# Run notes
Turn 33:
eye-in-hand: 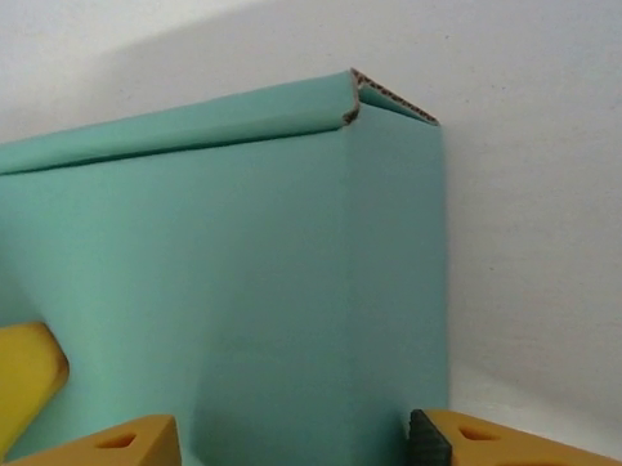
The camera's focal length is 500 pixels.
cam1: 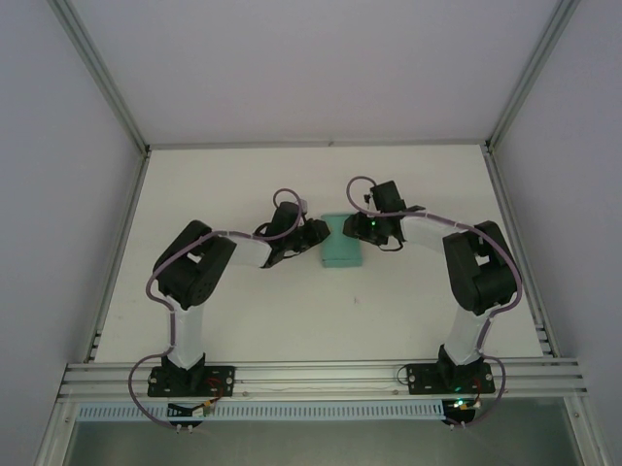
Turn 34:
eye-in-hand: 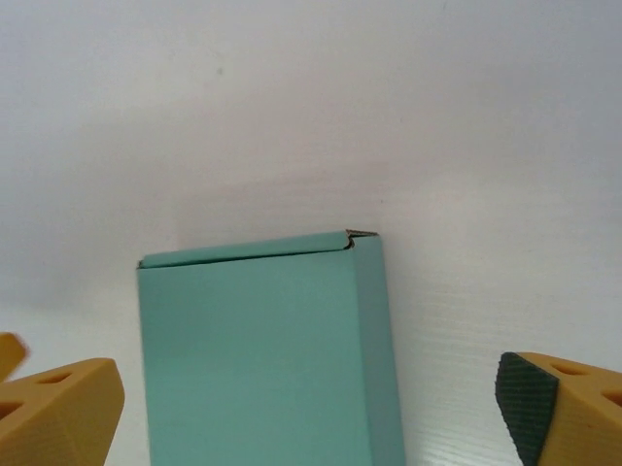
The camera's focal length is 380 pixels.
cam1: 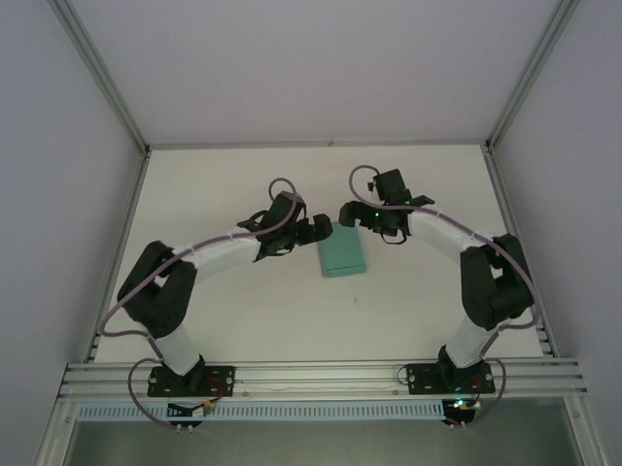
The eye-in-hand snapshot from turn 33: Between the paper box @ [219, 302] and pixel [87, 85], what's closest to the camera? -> The paper box @ [219, 302]
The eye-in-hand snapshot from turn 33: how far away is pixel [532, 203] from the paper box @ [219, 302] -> Roughly 6.1 centimeters
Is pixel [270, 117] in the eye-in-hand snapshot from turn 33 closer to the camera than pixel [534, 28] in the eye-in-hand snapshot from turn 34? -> Yep
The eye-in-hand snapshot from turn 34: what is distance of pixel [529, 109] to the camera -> Roughly 14.3 centimeters
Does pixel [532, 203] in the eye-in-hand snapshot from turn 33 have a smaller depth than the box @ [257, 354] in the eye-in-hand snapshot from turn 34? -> Yep
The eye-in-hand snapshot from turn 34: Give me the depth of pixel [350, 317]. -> Roughly 12.8 centimeters
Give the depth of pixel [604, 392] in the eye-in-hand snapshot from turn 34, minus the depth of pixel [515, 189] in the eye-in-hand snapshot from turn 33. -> -2.7 centimeters
